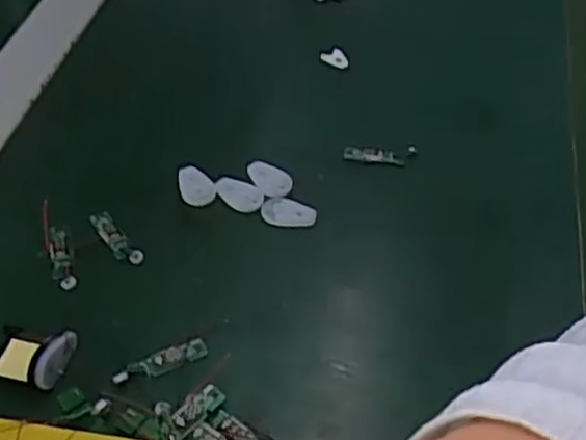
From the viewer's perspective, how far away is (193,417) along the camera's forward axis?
39.8 centimetres

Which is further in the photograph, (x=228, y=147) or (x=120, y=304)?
(x=228, y=147)

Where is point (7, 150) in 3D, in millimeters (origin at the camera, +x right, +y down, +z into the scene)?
(-193, -47, 543)

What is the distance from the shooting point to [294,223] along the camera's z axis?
504mm

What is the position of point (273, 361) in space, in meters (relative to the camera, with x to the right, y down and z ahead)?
(-0.011, 0.080, 0.427)

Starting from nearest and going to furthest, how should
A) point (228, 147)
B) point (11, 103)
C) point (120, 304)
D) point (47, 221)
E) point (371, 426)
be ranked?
point (371, 426), point (120, 304), point (47, 221), point (11, 103), point (228, 147)

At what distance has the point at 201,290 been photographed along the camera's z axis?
0.46 meters

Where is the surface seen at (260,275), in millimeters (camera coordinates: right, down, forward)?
(-20, 34, 470)

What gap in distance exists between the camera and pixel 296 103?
66.9 cm

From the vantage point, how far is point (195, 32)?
61.9cm

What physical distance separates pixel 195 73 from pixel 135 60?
56mm

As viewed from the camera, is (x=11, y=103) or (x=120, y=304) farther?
(x=11, y=103)

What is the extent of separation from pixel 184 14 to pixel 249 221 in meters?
0.22

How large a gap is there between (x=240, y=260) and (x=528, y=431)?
0.33 metres

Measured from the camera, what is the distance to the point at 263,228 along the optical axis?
50.2cm

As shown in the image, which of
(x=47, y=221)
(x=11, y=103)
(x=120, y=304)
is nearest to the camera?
(x=120, y=304)

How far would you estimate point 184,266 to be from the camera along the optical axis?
1.546 feet

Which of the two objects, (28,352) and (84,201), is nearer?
(28,352)

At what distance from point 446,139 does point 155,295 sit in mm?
331

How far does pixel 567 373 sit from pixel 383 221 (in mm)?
330

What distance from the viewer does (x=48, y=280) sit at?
47.1 centimetres

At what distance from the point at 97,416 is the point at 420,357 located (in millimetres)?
181

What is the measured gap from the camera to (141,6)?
64.3cm
